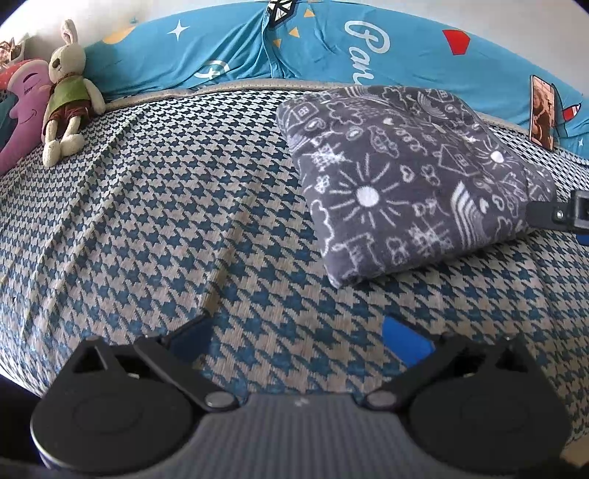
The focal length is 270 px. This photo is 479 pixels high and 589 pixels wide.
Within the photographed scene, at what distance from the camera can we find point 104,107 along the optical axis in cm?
40.1

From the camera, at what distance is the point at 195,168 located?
28.7 cm

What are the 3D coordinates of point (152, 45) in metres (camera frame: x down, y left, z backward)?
(-0.424, 0.302, -0.375)

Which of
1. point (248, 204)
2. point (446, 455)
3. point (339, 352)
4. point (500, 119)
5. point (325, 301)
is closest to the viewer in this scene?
point (446, 455)

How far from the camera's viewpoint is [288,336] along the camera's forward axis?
0.177 m

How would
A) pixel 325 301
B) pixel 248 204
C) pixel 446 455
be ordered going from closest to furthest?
pixel 446 455
pixel 325 301
pixel 248 204

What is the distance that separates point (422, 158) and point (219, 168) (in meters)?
0.210

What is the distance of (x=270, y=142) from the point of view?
31.1 centimetres

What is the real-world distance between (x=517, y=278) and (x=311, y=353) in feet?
0.679

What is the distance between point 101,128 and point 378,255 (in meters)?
0.530

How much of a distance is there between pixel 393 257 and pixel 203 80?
484 millimetres

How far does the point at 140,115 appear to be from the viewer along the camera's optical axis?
0.376 metres

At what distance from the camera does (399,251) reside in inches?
6.86

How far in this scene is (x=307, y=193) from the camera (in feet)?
0.705

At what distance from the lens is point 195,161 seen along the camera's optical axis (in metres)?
0.294

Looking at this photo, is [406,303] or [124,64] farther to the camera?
[124,64]

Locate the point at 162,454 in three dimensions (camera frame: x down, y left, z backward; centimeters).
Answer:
(4.0, 2.7, -3.8)

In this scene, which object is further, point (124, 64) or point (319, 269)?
point (124, 64)

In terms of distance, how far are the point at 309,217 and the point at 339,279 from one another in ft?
0.264

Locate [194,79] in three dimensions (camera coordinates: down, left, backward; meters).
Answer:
(-0.337, 0.205, -0.425)

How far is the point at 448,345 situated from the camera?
80 mm

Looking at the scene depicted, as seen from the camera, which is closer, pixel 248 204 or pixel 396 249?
pixel 396 249
